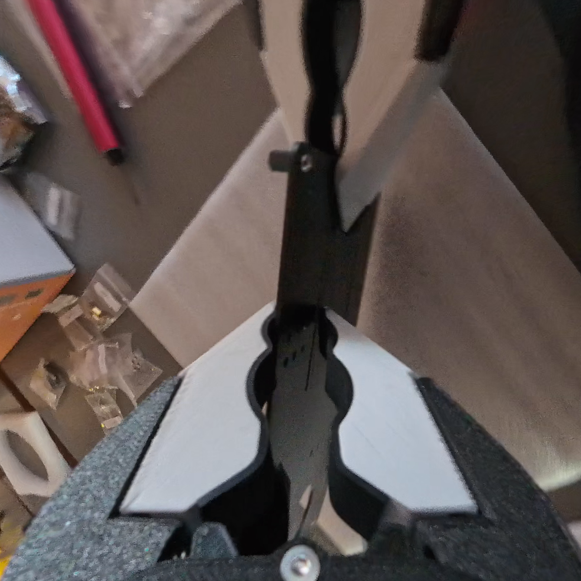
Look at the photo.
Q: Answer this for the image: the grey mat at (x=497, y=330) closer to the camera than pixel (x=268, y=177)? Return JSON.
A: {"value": true}
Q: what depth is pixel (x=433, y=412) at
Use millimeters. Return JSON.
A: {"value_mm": 79}
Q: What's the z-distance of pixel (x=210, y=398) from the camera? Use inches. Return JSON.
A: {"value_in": 3.4}
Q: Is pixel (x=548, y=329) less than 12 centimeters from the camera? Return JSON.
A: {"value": false}
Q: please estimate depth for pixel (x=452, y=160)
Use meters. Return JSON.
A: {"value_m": 0.209}
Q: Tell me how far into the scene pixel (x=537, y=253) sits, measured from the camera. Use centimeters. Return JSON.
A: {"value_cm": 20.1}
